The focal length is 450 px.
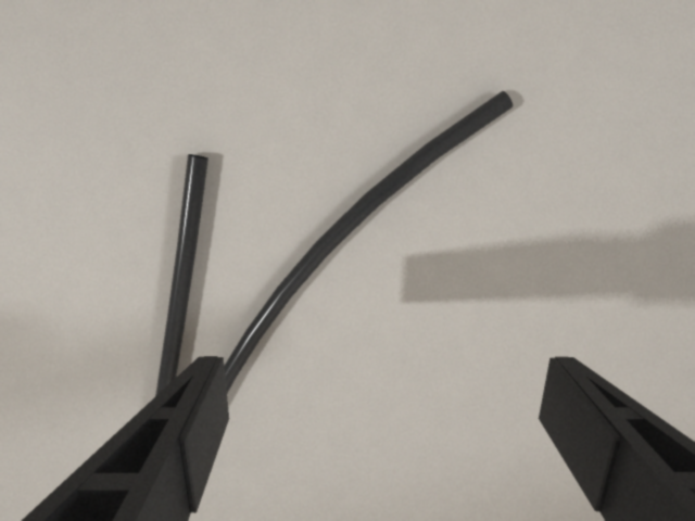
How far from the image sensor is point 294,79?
0.425 feet

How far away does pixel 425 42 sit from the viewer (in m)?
0.128

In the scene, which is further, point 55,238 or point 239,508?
point 239,508

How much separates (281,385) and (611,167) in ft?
0.434

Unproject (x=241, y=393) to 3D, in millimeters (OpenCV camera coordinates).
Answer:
(-38, 48, 161)

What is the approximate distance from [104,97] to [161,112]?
1.6 centimetres

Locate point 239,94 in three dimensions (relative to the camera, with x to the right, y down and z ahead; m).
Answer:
(-0.031, -0.048, 0.130)

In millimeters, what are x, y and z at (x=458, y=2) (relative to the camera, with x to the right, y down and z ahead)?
(31, -72, 126)

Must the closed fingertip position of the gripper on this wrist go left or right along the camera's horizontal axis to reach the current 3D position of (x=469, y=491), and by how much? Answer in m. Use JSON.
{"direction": "right", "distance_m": 0.041}

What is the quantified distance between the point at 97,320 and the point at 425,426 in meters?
0.122

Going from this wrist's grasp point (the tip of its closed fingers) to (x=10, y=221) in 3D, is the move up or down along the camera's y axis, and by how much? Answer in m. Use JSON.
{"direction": "up", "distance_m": 0.040}

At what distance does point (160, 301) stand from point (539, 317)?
0.130 m

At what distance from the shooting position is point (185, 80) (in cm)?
12.8

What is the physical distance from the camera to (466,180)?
14.1 cm

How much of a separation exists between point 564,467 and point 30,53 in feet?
0.756

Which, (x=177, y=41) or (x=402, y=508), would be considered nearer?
(x=177, y=41)

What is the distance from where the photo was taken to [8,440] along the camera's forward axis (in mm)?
161

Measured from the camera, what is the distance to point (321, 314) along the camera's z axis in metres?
0.153

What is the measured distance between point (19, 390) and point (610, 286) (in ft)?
0.685

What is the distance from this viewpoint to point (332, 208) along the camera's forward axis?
0.142 meters

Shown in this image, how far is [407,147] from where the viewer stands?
137 mm

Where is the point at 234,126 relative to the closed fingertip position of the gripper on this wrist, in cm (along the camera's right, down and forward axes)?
(-4.2, -6.8, 3.4)

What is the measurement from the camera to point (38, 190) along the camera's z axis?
0.443 feet

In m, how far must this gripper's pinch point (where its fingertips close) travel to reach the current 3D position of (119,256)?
0.097

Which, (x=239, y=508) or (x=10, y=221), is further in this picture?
(x=239, y=508)
